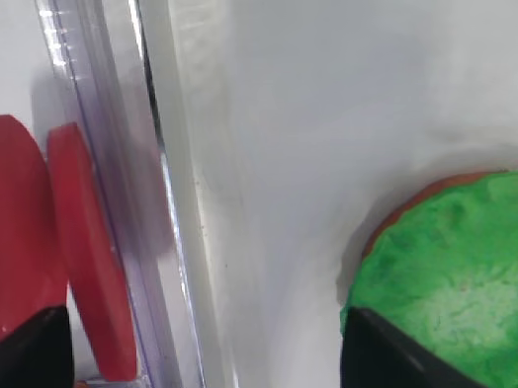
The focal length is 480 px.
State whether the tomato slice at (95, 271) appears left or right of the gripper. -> Left, no doubt.
